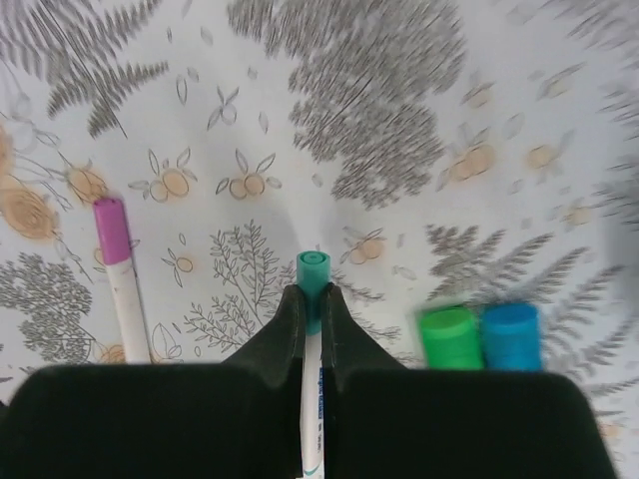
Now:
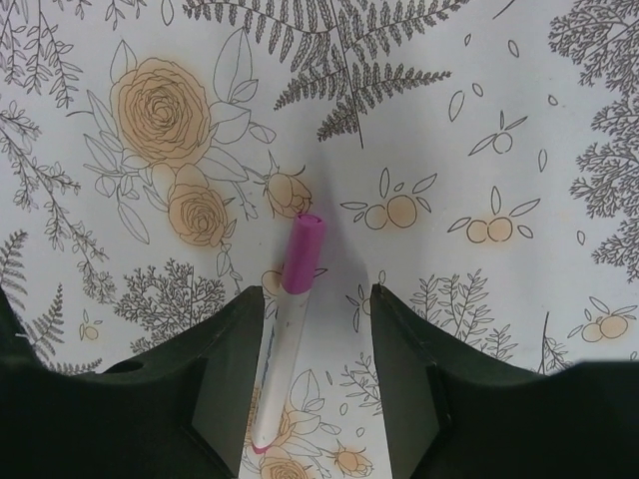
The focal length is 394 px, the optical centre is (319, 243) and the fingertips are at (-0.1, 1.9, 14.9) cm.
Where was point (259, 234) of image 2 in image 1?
[78, 220]
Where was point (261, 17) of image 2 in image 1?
[9, 45]
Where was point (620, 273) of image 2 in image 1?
[358, 205]
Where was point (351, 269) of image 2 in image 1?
[157, 237]
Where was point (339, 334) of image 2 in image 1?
[170, 291]
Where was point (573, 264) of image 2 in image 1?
[321, 203]
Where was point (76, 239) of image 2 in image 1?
out of view
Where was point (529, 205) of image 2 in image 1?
[268, 160]
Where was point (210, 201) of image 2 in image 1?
[31, 200]
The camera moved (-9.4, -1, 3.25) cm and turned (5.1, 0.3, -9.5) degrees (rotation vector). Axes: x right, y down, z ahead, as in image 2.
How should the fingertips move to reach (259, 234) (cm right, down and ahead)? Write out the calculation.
In image 1: (78, 220)
Lens distortion: small
Corrected for the turn = (78, 220) rotated by (-5.1, -0.3, 9.5) degrees = (81, 215)
Shift in x = 81 - 259 = -178 px
Pixels from centre = 81 - 319 = -238 px
Depth = (focal length * move right - pixels from centre * move ahead) / shift = (394 * (-9.4) - (-238) * 3.25) / (-178) = (-3703.6 - (-773.5)) / (-178) = -2930.1 / (-178) = 16.5 cm
Right of the camera = (x - centre x) * depth / focal length = (259 - 319) * 16.5 / 394 = -2.5 cm
Down from the camera = (y - centre y) * depth / focal length = (234 - 243) * 16.5 / 394 = -0.4 cm
From the fingertips = (right, down, depth) - fingertips = (-2.5, -0.4, 16.5) - (-0.1, 1.9, 14.9) = (-2.4, -2.3, 1.6) cm
Between the fingers? no
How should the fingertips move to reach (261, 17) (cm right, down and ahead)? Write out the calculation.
In image 1: (9, 45)
Lens distortion: small
Corrected for the turn = (9, 45) rotated by (-5.1, -0.3, 9.5) degrees = (52, 41)
Shift in x = 52 - 261 = -209 px
Pixels from centre = 52 - 319 = -267 px
Depth = (focal length * move right - pixels from centre * move ahead) / shift = (394 * (-9.4) - (-267) * 3.25) / (-209) = (-3703.6 - (-867.75)) / (-209) = -2835.85 / (-209) = 13.6 cm
Right of the camera ≈ -2.0 cm
Down from the camera ≈ -8.0 cm
From the fingertips = (right, down, depth) - fingertips = (-2.0, -8.0, 13.6) - (-0.1, 1.9, 14.9) = (-1.9, -9.9, -1.3) cm
Between the fingers? no
